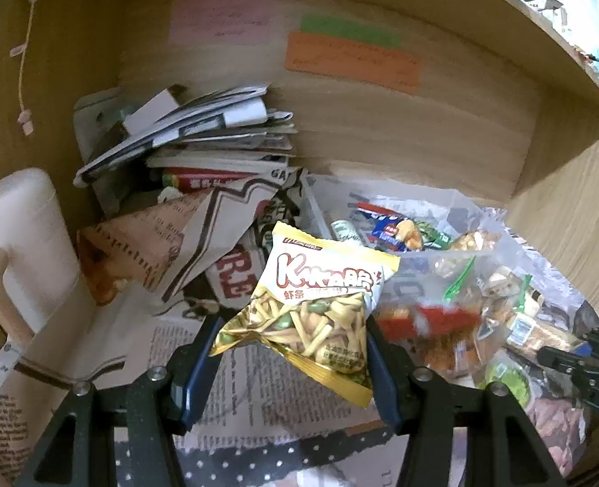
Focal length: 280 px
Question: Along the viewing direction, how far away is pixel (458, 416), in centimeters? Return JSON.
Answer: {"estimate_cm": 5.9}

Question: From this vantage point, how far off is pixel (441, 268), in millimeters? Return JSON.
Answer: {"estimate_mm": 237}

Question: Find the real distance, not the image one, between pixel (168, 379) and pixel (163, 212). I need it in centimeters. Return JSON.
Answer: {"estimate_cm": 23.5}

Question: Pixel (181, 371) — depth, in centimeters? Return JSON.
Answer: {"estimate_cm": 7.3}

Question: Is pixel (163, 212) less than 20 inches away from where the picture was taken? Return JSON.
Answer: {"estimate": true}

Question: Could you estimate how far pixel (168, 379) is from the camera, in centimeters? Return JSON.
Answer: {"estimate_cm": 6.9}

